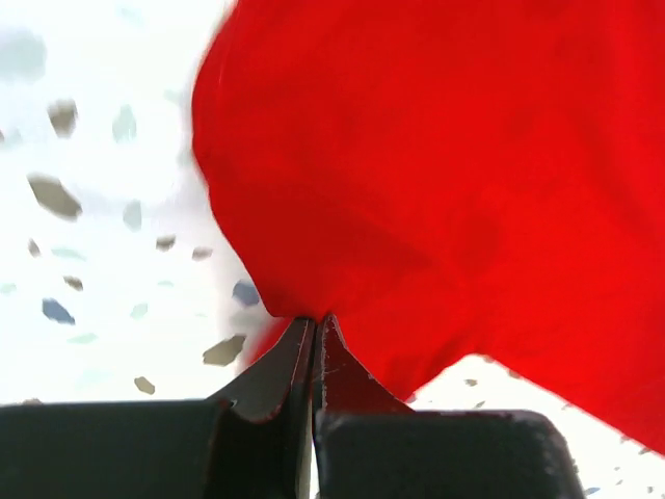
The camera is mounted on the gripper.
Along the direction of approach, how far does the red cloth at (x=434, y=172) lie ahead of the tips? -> Roughly 8 centimeters.
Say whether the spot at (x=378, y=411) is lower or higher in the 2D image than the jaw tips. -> Lower.
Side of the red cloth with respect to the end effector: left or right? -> Right.
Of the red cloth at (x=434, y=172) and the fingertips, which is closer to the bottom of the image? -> The fingertips.
